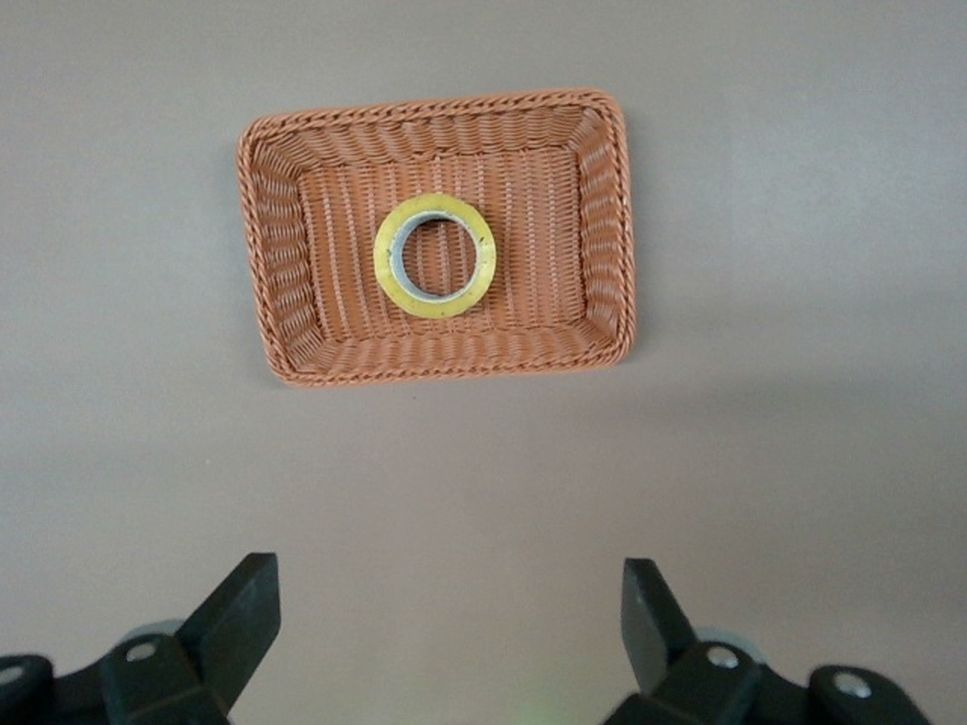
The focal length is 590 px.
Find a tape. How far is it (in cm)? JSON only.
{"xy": [428, 207], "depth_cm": 53.2}
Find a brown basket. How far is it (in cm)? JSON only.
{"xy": [538, 159], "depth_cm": 56.4}
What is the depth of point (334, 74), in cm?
56.1
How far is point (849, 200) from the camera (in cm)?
56.8
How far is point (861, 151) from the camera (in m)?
0.56
